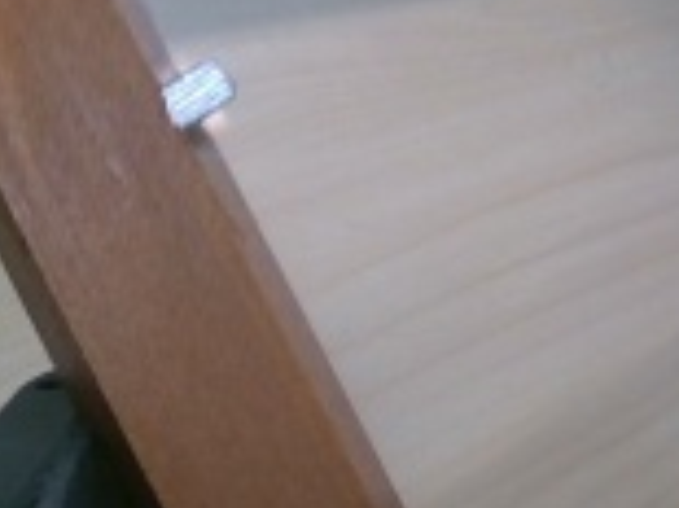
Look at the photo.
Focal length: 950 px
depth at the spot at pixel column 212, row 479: 7.8 cm.
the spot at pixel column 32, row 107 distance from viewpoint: 8.2 cm.
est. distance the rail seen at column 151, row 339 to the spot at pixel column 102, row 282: 0.6 cm.
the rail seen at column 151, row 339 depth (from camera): 8.0 cm.
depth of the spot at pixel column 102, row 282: 8.0 cm.
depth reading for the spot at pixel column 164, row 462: 7.7 cm.
